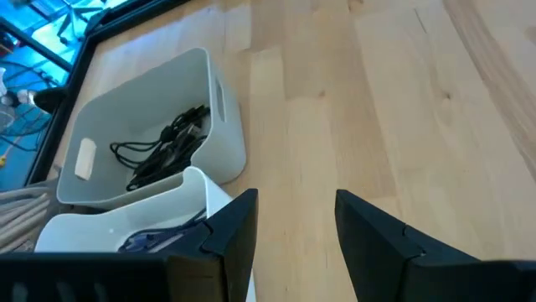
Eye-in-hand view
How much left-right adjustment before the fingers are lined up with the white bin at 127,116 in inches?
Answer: left 8.2
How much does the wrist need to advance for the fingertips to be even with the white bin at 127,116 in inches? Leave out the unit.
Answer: 10.7
